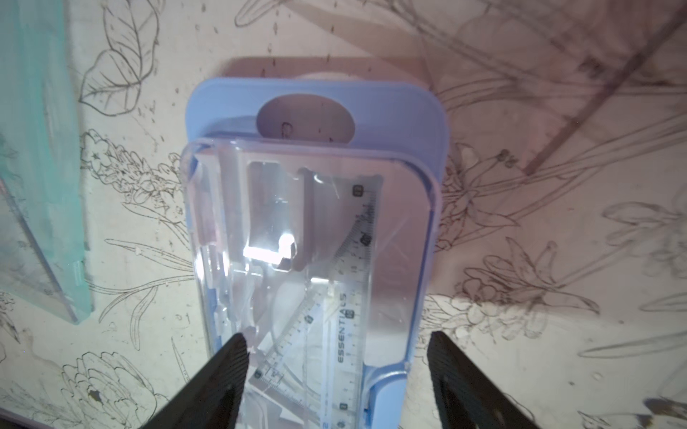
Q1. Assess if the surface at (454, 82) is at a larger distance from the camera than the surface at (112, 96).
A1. no

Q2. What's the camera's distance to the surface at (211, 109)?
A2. about 0.094 m

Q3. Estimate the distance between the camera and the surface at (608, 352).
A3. about 0.105 m

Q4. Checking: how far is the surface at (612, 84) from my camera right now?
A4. about 0.079 m

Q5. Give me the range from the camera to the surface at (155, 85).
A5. about 0.112 m

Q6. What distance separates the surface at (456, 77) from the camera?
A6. about 0.087 m

